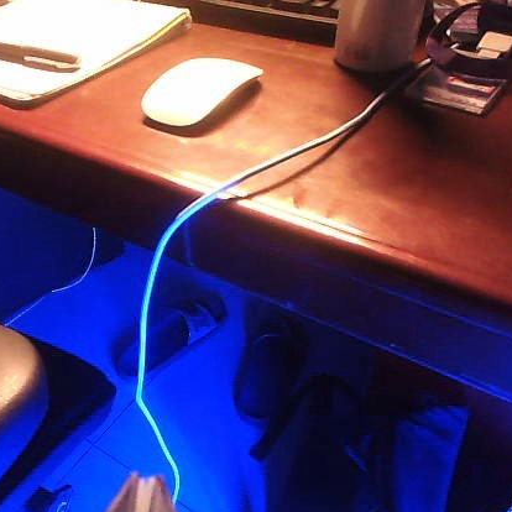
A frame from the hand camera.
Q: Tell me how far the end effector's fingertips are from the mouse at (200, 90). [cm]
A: 36.0 cm
